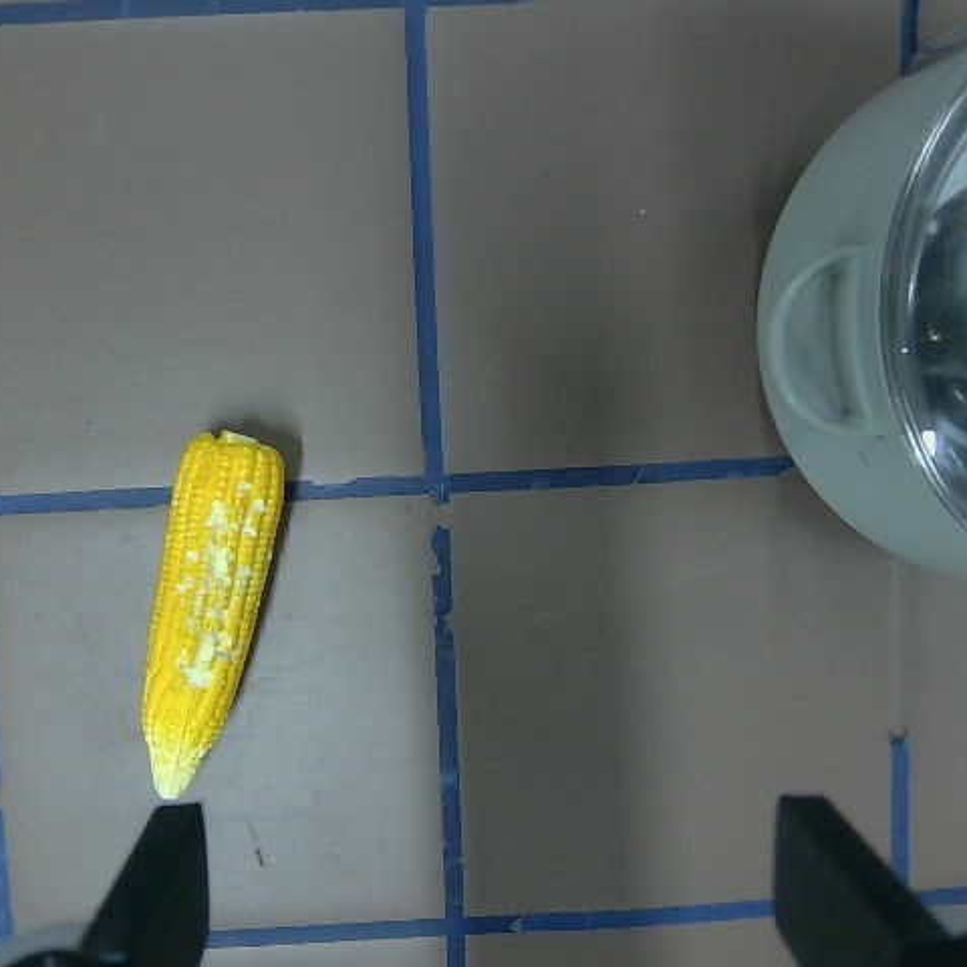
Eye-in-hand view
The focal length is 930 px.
- The lid located at x=965, y=270 doesn't move. Which way, right or left, does the corn located at x=228, y=494 need to travel in the image to reach it?
- right
- Which direction in the image, down or up, should the corn located at x=228, y=494 be moved toward the lid located at x=965, y=270?
- up
- Would the fingertips undershoot the corn located at x=228, y=494 if the gripper advanced 440 mm? Write 1 for yes and 0 for no.
- 0
